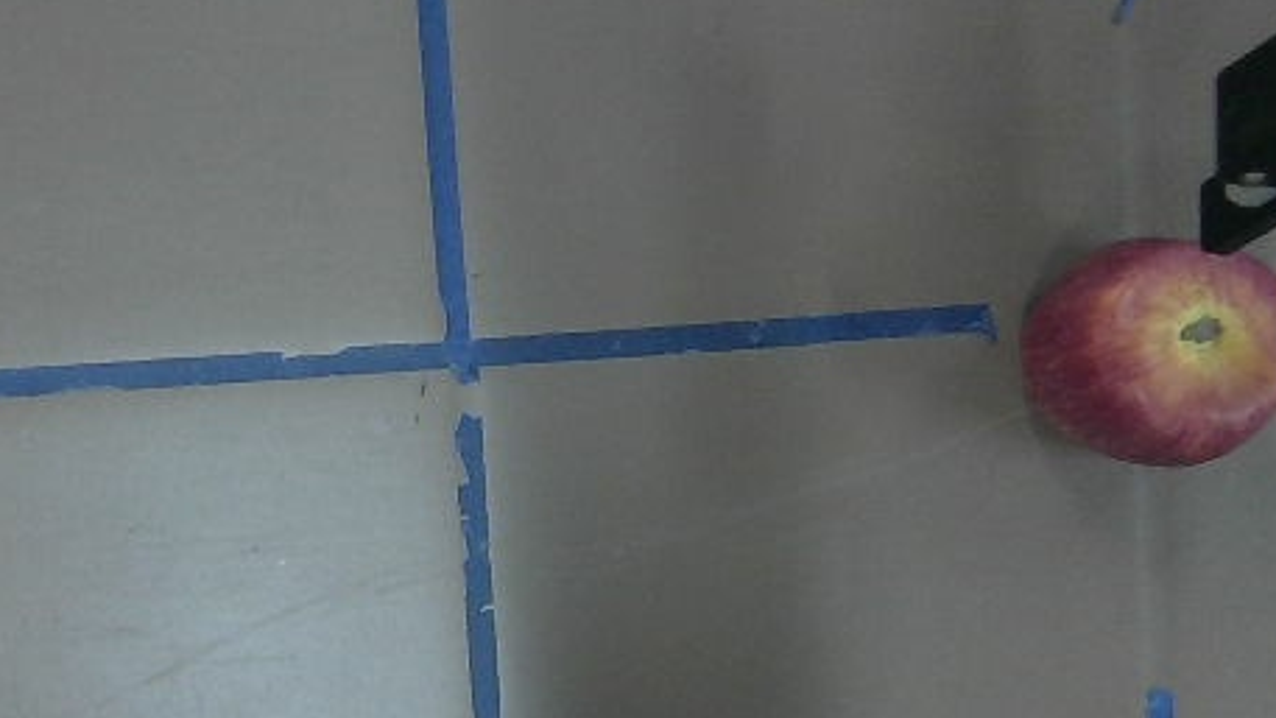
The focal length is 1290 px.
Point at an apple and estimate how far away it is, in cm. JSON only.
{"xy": [1162, 353], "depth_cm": 38.9}
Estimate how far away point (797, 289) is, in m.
0.453
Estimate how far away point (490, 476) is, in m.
0.458
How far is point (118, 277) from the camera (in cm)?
45.4
